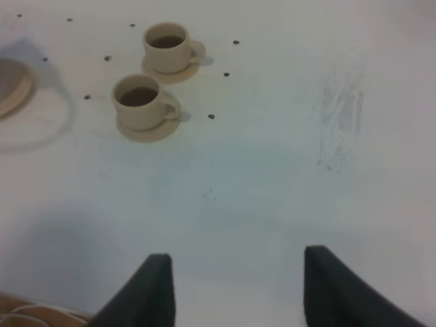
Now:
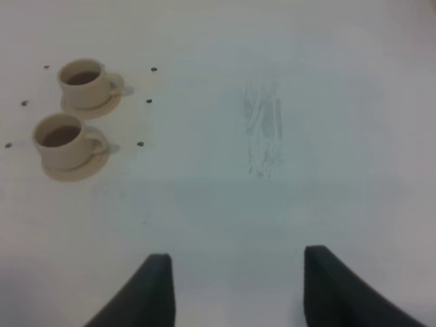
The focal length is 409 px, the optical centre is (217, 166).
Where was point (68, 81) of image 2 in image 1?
[152, 43]
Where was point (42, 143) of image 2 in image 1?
[120, 101]
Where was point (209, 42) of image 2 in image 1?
[297, 21]
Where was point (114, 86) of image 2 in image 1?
[195, 55]
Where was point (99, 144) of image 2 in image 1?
[173, 110]
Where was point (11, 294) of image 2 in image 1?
[72, 238]
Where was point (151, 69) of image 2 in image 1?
[233, 42]
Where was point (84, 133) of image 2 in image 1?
[160, 97]
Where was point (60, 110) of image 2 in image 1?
[141, 71]
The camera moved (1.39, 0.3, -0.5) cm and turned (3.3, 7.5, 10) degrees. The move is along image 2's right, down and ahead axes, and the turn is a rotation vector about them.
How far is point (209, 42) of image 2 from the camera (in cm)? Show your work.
Same point in image 1: (297, 21)
Lens distortion: small
Without the rotation = (297, 21) rotated by (-3.3, -7.5, -10) degrees = (218, 42)
Shift in x = 218 - 209 = 9 px, too small to triangulate
Depth by eye ≈ 60.5 cm
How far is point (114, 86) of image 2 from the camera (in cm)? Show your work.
Same point in image 1: (195, 55)
Lens distortion: small
Without the rotation = (195, 55) rotated by (-3.3, -7.5, -10) degrees = (124, 88)
Shift in x = 124 - 114 = 10 px
Pixels from centre = 124 - 217 = -93 px
Depth = (focal length * move right - pixels from centre * move ahead) / shift = (409 * 1.39 - (-93) * (-0.5)) / 10 = (568.51 - 46.5) / 10 = 522.01 / 10 = 52.2 cm
